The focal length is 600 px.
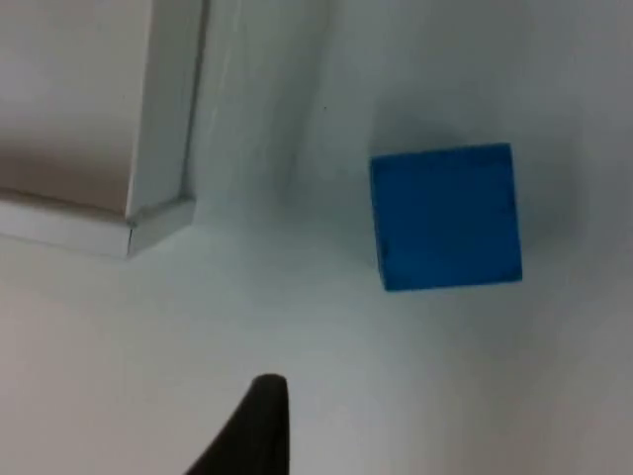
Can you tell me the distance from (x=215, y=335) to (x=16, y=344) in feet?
0.296

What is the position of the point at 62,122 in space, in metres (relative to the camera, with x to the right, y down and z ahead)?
(-0.111, -0.058, 0.267)

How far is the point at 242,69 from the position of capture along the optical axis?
261mm

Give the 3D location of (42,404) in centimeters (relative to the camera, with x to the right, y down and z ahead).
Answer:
(-12.4, 6.8, 27.6)

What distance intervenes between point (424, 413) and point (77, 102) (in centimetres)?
20.5

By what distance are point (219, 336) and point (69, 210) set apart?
93mm

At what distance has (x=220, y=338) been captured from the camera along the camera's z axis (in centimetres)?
27.0

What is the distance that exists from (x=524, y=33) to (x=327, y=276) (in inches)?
5.15

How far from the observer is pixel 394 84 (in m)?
0.258

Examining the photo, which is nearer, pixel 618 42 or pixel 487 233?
pixel 487 233

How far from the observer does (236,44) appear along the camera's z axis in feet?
0.854

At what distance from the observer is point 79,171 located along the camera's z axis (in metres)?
0.268

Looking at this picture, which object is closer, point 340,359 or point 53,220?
point 53,220

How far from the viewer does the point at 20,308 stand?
27.3cm

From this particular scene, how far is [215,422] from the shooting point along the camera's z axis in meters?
0.273

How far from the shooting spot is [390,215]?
21.3 centimetres

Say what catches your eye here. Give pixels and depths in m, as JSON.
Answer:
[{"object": "blue block", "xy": [445, 217], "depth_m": 0.212}]

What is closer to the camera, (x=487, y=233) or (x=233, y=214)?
(x=487, y=233)
